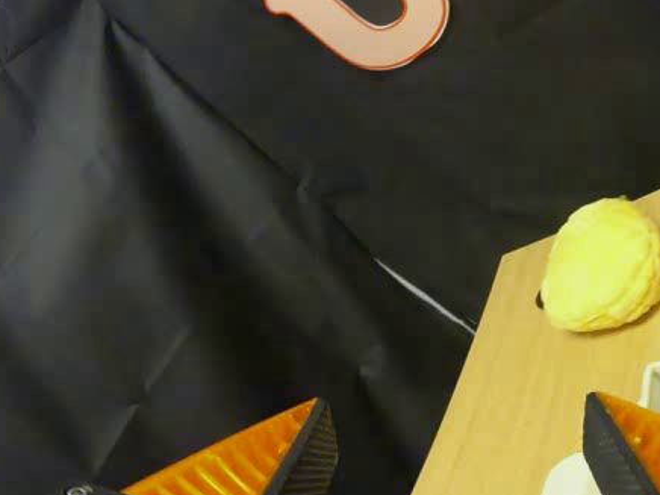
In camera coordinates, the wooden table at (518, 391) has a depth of 0.612 meters.
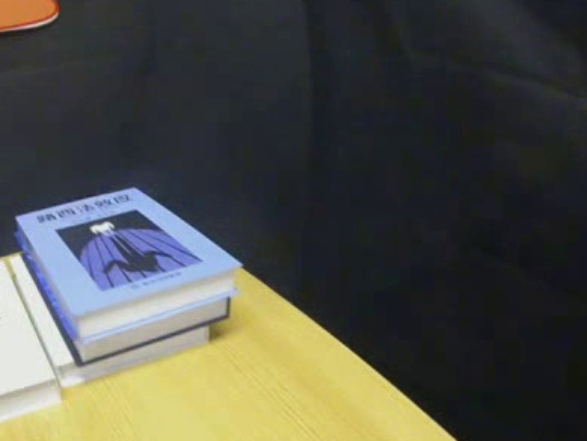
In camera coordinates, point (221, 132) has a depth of 0.857 meters.
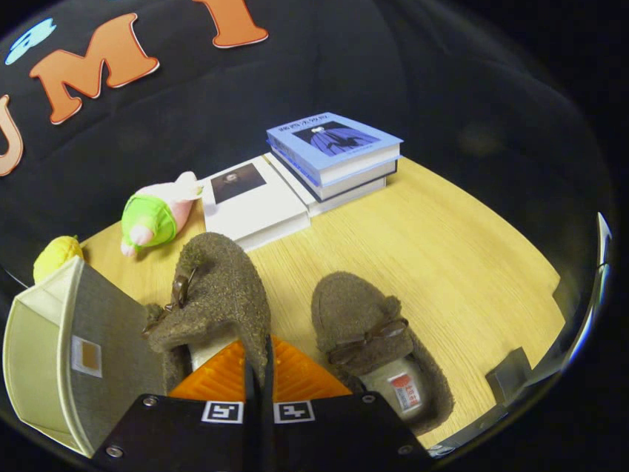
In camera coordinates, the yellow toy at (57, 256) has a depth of 0.314 meters.
